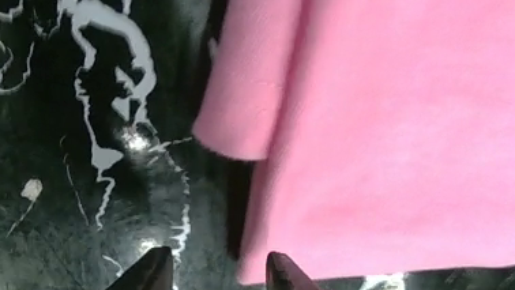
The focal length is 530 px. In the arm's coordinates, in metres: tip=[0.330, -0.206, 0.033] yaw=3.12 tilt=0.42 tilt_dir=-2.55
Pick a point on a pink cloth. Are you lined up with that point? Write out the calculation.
Pink cloth: at (436, 82)
Spot straight below the gripper: (196, 218)
Gap right in the image ≈ 0.062 m
Gap up in the image ≈ 0.045 m
Image right, in the arm's axes = (cos(yaw), sin(yaw)) = (cos(3.12), sin(3.12)) = (-1.000, 0.022)
Image up, in the arm's axes = (-sin(yaw), cos(yaw)) = (-0.022, -1.000)
Move = gap right * image right + gap up * image up = 0.062 * (-1.000, 0.022) + 0.045 * (-0.022, -1.000) = (-0.063, -0.044) m
New position = tip + move = (0.330, -0.206) + (-0.063, -0.044) = (0.267, -0.250) m
Length of the move = sqrt((-0.063)^2 + (-0.044)^2) = 0.077 m
Lined up (within 0.02 m)? 0.077 >= 0.02, so no
